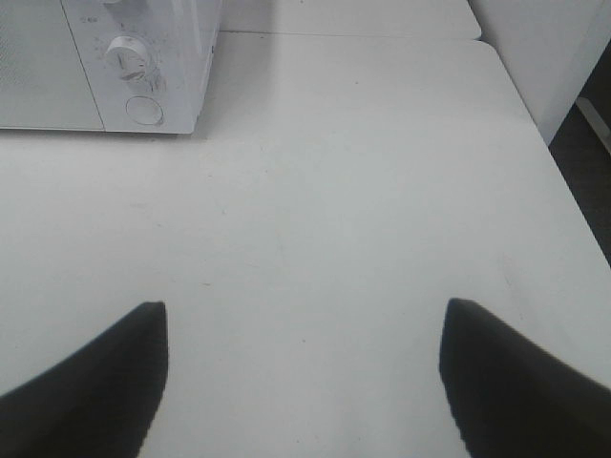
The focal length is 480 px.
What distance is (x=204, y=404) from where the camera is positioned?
0.343 m

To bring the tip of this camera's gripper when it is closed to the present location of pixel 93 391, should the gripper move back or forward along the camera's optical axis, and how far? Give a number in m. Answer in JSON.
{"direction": "back", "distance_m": 0.041}

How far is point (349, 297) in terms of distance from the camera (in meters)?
0.404

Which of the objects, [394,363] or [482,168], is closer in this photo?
[394,363]

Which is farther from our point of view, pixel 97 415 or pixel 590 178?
pixel 590 178

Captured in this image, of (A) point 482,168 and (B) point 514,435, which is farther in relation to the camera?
(A) point 482,168

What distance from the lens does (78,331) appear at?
1.234 feet

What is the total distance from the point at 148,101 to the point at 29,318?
22.5cm

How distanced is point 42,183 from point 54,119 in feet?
0.229

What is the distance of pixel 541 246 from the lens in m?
0.448

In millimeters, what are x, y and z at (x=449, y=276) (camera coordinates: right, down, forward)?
(127, 58, 421)

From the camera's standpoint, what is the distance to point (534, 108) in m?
0.585

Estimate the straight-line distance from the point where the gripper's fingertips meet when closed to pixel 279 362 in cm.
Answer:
25.9

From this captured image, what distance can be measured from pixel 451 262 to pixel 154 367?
14.31 inches

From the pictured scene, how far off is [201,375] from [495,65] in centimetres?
54.8

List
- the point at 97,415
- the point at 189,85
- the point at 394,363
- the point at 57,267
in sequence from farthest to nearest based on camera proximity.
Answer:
the point at 189,85 > the point at 57,267 > the point at 394,363 > the point at 97,415

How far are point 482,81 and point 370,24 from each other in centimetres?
19.1

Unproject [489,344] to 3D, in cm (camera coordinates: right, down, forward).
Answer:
(3.7, 2.7, 9.5)

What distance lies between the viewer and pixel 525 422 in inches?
3.26

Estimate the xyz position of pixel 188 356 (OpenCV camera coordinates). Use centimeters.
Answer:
(-8.9, 11.2, 36.6)

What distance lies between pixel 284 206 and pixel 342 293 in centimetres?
11.0

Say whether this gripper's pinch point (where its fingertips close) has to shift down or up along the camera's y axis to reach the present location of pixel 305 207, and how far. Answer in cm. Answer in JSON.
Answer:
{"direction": "up", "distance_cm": 3.4}

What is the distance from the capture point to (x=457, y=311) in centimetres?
11.0

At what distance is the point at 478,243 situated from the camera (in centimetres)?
44.6

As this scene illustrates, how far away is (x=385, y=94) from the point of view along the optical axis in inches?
23.52

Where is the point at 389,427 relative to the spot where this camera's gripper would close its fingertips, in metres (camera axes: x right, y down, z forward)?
(0.059, 0.121, 0.216)

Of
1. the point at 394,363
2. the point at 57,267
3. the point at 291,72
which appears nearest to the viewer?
the point at 394,363
